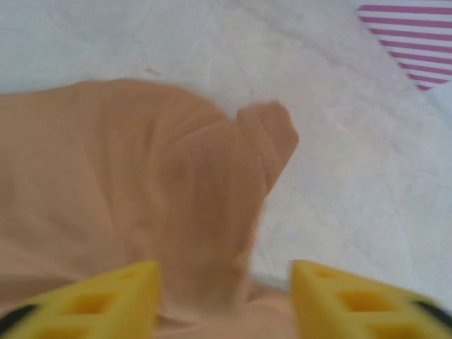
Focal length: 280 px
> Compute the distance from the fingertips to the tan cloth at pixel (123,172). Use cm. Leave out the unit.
8.6
